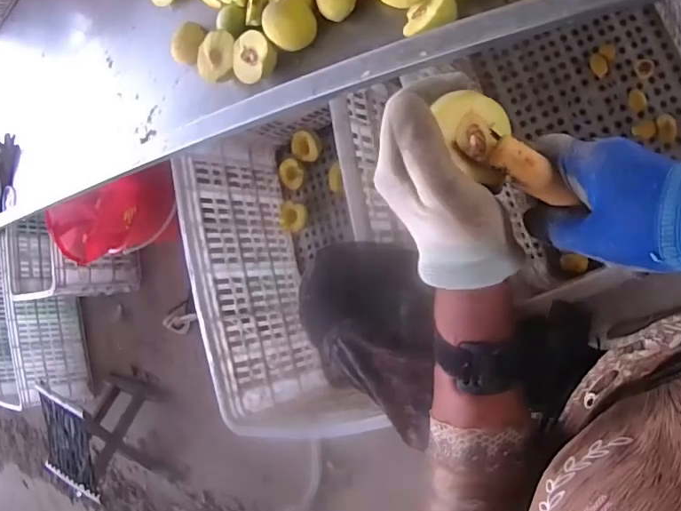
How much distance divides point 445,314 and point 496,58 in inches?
25.16

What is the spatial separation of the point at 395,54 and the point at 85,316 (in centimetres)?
141.3

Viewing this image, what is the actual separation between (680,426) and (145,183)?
995mm

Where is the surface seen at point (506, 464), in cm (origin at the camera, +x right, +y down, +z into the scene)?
(10.2, 14.2, 33.3)

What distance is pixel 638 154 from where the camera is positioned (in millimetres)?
252

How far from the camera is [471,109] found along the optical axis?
0.292 m

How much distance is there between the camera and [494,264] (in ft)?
0.974

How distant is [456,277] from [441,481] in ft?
0.481

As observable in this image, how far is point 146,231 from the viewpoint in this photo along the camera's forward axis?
1.077 meters

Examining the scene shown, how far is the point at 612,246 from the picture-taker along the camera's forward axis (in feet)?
0.847

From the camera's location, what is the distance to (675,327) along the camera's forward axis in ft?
1.174

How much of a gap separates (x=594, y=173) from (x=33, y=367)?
1.542m

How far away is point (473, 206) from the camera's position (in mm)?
280

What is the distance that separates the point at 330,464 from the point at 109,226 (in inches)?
24.86

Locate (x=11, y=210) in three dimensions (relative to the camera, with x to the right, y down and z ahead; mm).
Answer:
(-721, -61, 1026)

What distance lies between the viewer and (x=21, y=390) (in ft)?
4.254

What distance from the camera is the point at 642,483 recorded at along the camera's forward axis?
23.9 cm

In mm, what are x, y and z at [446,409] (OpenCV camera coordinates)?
(65, 103, 347)
